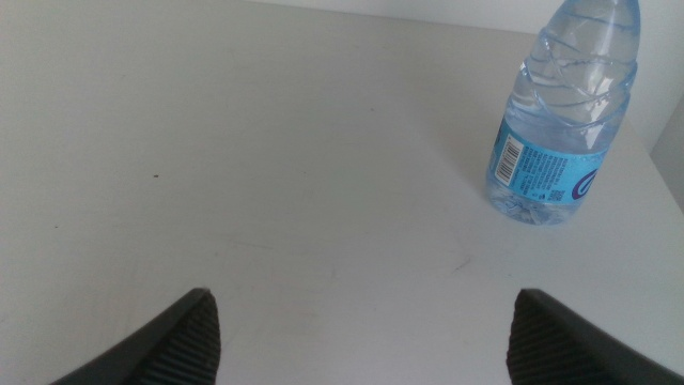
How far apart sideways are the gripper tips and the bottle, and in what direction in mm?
116 millimeters to the right
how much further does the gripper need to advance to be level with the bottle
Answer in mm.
~164 millimeters
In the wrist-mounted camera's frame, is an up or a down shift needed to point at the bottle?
up
